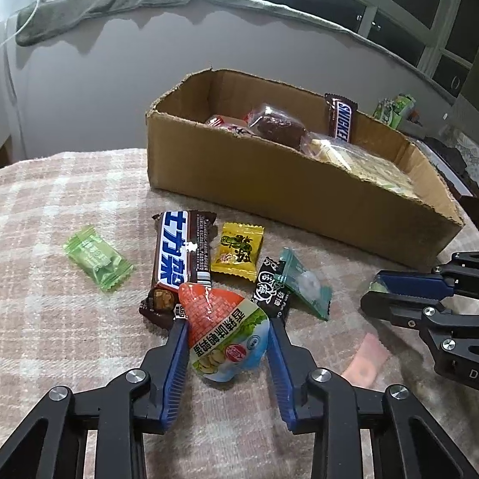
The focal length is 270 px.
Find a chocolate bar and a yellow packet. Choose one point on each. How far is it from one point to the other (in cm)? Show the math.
Chocolate bar: pixel (182, 252), depth ≈ 14.1 cm
Yellow packet: pixel (241, 241), depth ≈ 16.8 cm
Gap in the image plane ≈ 3.4 cm
Depth gap = 16.8 - 14.1 = 2.7 cm
Total distance = √(gap in the image plane² + depth gap²) = √(3.4² + 2.7²) = 4.3 cm
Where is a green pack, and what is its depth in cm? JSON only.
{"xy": [84, 248], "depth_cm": 14.7}
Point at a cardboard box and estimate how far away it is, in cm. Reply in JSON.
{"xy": [253, 174], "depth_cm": 16.2}
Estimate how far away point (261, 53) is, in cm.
50.1
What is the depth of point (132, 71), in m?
0.46
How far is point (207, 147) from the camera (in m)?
0.15
